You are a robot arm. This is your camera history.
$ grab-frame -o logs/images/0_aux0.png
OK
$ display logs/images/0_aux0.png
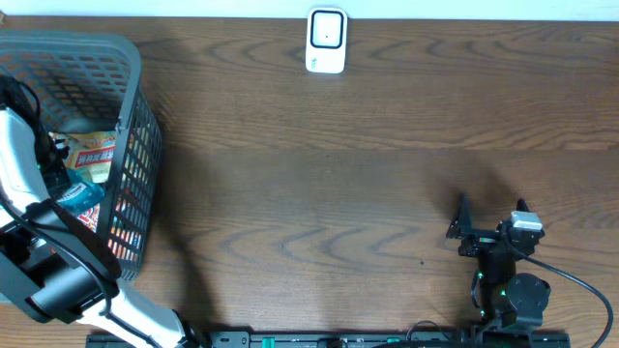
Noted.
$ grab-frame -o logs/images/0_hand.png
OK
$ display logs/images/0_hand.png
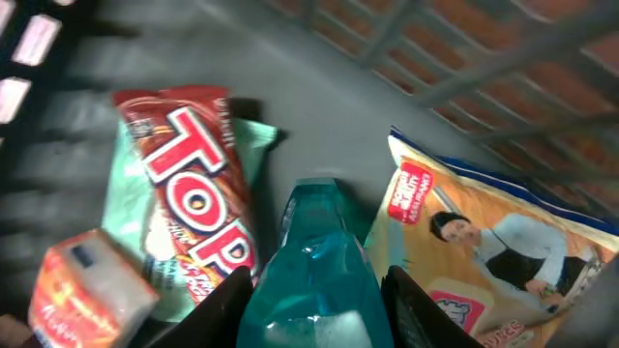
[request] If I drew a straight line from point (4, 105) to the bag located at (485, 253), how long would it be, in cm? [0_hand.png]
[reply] 25.7 cm
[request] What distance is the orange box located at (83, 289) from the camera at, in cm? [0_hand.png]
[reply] 14.5 cm
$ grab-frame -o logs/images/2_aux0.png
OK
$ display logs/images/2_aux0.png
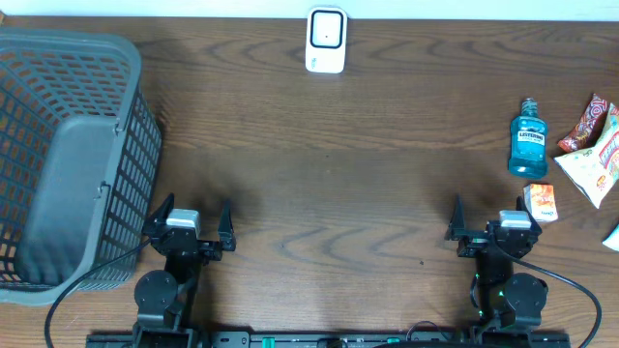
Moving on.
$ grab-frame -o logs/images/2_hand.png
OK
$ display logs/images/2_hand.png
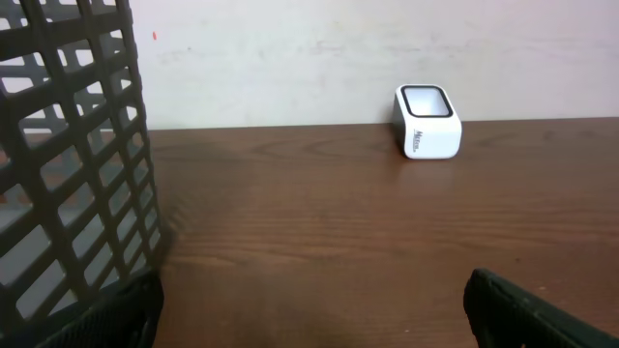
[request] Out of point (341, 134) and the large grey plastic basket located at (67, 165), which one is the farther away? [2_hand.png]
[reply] point (341, 134)
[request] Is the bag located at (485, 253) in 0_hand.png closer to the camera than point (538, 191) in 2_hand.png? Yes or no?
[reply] yes
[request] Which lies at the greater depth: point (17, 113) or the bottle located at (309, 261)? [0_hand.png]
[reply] point (17, 113)
